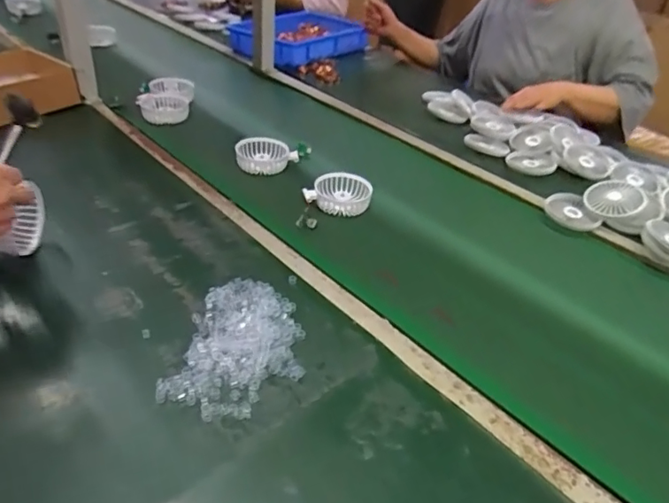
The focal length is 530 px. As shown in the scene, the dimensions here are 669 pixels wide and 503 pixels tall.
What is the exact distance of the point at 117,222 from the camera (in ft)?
2.419

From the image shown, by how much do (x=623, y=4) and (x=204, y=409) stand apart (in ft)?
3.986

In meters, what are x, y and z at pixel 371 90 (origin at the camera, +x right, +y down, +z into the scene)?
(0.103, -0.451, 1.483)

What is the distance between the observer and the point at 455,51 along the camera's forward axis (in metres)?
1.437

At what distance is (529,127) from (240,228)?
0.656 metres

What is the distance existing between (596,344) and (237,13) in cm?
163.9

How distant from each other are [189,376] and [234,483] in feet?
0.410

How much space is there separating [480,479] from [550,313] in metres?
0.255

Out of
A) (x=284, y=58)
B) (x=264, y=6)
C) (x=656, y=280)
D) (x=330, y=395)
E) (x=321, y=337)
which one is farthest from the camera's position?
(x=284, y=58)

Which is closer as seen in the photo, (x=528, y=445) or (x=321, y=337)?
(x=528, y=445)

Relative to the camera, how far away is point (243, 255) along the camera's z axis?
69.2cm

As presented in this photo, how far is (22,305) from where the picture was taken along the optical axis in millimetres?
625

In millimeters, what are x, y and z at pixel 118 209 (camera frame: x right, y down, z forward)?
(-310, -60, 756)

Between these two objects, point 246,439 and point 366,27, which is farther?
point 366,27

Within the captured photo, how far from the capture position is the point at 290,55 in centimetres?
133.1

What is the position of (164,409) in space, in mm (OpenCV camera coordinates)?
(-165, 153, 513)

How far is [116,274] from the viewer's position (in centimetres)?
65.4

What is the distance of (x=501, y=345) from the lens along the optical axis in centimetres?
64.1

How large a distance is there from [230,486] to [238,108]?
1044 millimetres

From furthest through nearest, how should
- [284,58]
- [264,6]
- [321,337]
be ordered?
[284,58] → [264,6] → [321,337]

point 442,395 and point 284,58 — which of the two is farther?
point 284,58

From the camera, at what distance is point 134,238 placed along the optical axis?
0.712m

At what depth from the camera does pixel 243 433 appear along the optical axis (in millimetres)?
487
